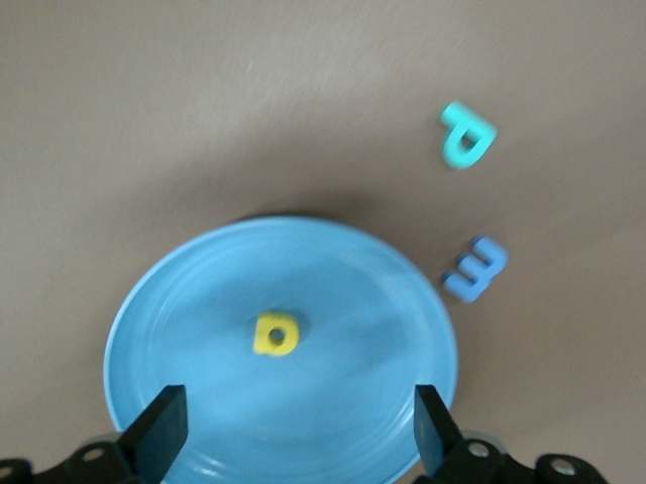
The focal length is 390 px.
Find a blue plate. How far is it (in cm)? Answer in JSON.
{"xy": [193, 301], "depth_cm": 22.3}
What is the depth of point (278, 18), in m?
0.19
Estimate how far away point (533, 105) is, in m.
0.21
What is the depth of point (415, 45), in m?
0.20
